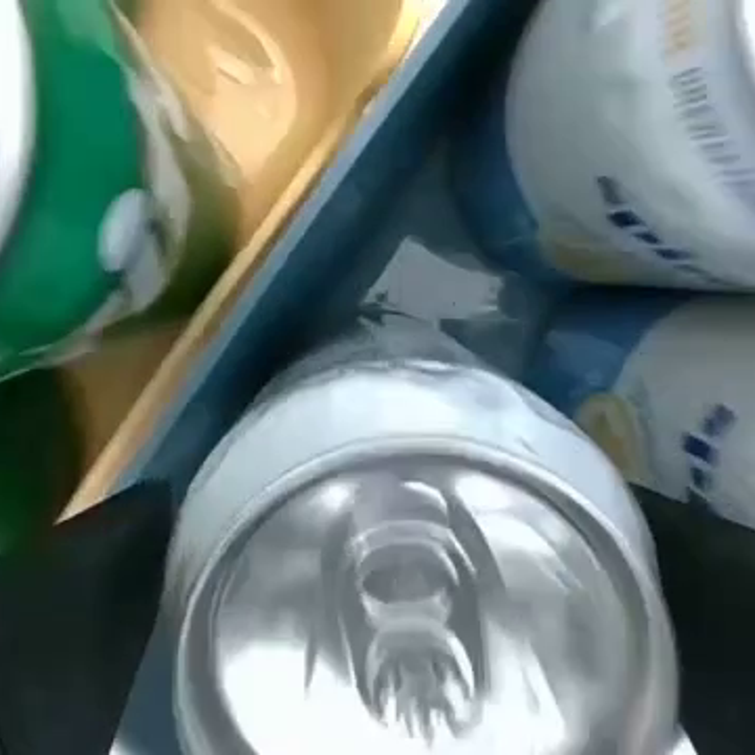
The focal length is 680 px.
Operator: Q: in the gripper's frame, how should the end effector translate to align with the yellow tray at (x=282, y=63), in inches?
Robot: 0.8 left / 2.8 up
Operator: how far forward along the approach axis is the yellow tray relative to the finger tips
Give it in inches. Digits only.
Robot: 3.7
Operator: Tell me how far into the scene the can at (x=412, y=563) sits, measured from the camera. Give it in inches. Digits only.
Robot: 2.9
